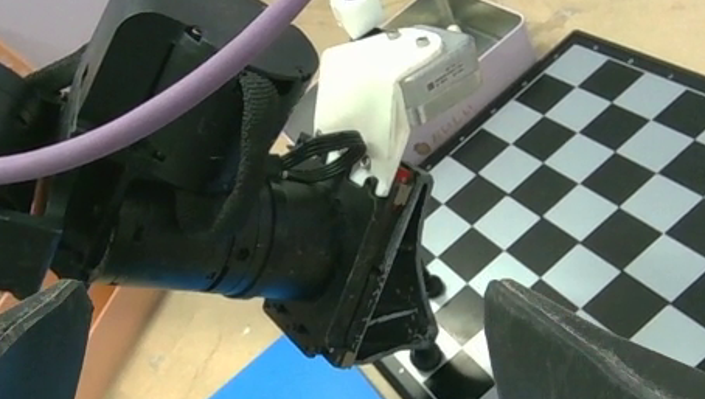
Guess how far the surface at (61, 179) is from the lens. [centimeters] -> About 21.4 cm
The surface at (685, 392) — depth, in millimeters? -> About 87 mm
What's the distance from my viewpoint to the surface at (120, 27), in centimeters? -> About 19.4 cm
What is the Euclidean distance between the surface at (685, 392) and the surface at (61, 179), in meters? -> About 0.190 m
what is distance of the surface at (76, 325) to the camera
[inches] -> About 5.2 in
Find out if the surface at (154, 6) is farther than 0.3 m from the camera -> Nope
